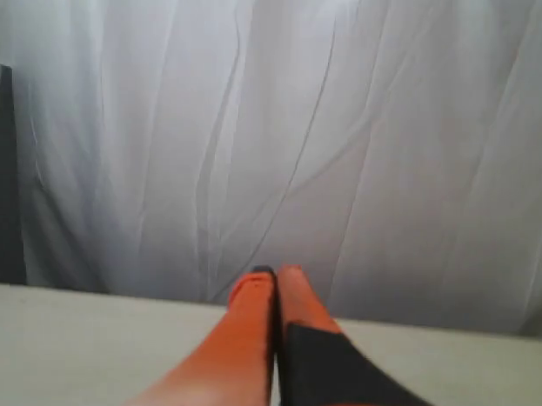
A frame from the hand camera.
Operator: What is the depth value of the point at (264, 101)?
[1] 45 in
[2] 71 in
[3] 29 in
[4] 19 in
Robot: [3] 29 in
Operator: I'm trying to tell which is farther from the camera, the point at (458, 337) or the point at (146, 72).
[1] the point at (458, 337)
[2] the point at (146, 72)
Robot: [1] the point at (458, 337)
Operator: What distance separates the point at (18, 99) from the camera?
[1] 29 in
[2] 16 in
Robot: [1] 29 in
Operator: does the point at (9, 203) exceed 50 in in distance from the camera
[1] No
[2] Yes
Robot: [1] No
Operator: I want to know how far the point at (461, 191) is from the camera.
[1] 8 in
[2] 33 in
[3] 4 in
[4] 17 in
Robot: [2] 33 in
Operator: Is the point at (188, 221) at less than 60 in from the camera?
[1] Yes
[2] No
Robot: [1] Yes
